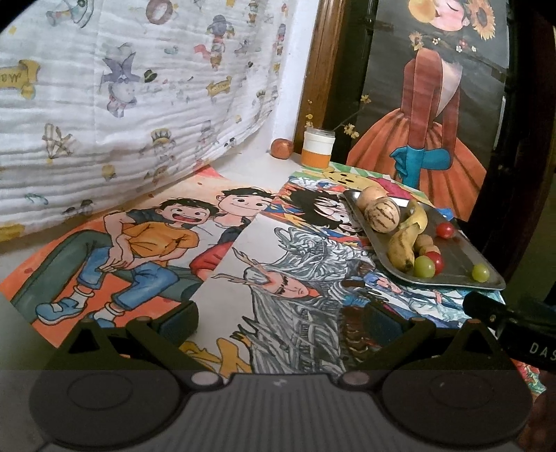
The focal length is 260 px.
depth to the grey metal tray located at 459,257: 315 millimetres.
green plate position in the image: Not in this picture.
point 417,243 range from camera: 304 millimetres.
